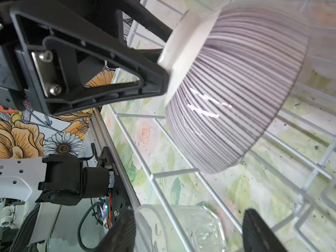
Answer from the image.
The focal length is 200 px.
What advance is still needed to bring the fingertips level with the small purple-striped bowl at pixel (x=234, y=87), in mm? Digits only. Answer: 22
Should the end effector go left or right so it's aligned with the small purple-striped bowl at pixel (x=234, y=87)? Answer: right
